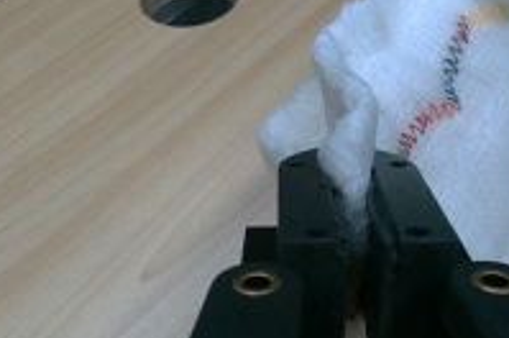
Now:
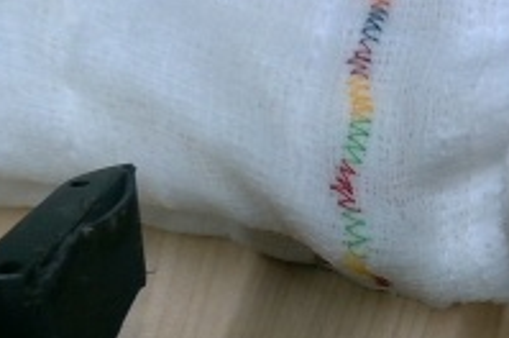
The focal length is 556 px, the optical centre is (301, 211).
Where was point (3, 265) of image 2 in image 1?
on the gripper
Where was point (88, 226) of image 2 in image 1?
on the gripper
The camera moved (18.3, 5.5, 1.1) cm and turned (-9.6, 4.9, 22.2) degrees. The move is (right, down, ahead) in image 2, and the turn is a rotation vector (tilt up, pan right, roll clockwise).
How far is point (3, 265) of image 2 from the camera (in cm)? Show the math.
Same point in image 1: it moves with the camera, so can't triangulate
Depth by eye ≈ 7.0 cm
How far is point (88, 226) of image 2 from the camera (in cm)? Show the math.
Same point in image 1: it moves with the camera, so can't triangulate
Depth by eye ≈ 8.2 cm
